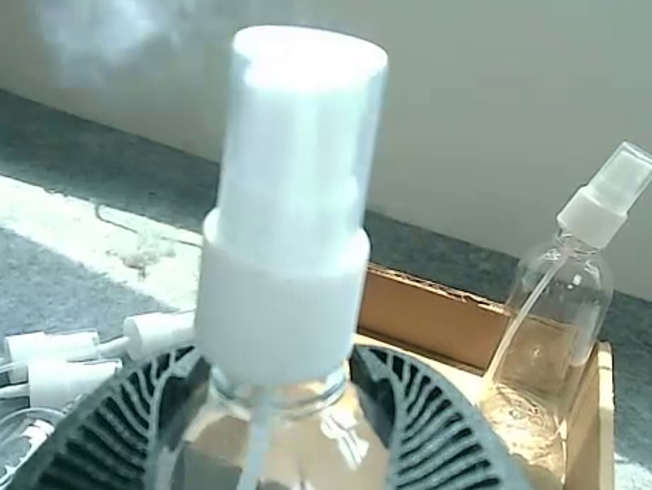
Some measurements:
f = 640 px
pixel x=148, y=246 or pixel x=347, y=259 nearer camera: pixel x=347, y=259
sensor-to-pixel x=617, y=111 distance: 40.8 centimetres
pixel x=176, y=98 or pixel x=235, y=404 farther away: pixel x=176, y=98
